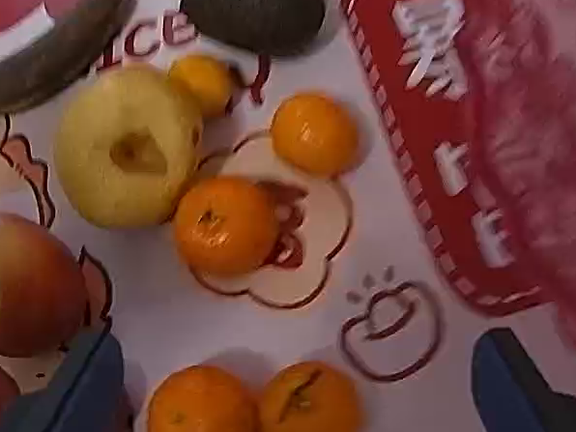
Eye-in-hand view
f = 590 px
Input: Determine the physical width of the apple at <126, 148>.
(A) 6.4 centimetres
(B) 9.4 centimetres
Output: A
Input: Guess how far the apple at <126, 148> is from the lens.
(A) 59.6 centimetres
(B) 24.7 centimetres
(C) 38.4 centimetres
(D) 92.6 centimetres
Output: B
